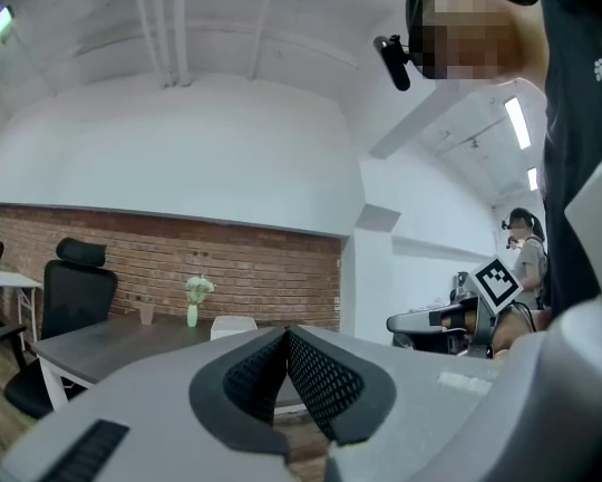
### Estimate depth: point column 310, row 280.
About 132 centimetres

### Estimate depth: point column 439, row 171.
About 228 centimetres

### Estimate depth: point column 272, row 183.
About 121 centimetres

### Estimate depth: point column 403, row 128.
About 107 centimetres

